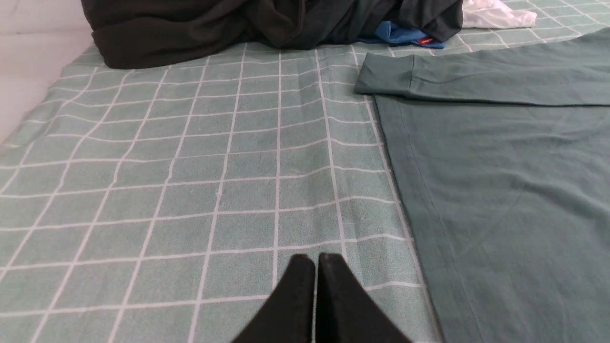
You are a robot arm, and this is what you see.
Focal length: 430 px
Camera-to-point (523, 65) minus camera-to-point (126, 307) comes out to 8.8 in.
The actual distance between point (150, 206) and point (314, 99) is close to 8.0 in.
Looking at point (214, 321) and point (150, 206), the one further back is point (150, 206).
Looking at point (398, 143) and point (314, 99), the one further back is point (314, 99).
